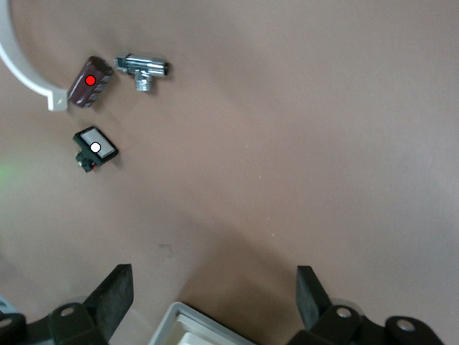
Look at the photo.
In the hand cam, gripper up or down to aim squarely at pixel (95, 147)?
up
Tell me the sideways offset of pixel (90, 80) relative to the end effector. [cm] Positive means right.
-15.9
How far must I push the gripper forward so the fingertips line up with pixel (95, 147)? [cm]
20.7
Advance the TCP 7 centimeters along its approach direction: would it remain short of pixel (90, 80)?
Yes.
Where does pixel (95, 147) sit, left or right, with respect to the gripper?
left
